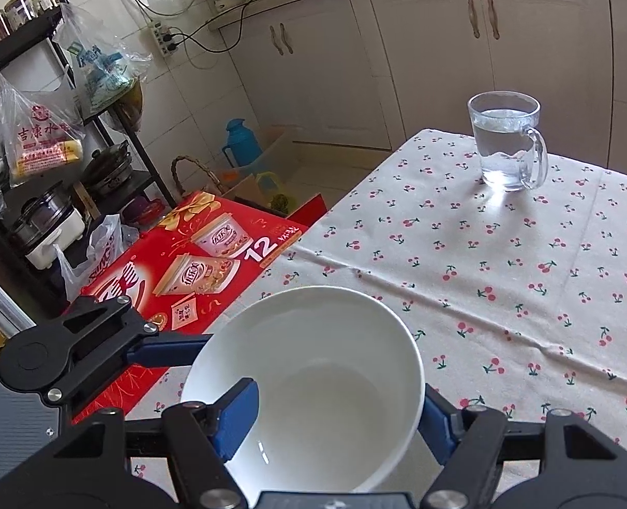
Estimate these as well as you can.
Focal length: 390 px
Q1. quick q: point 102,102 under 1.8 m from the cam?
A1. Yes

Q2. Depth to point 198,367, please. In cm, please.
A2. ~15.7 cm

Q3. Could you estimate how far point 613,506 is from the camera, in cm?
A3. ~3.9 cm

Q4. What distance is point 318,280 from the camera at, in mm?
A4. ~378 mm

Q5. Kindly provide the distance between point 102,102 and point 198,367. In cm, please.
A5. ~115.8 cm

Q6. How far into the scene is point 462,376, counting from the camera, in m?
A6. ~0.255 m

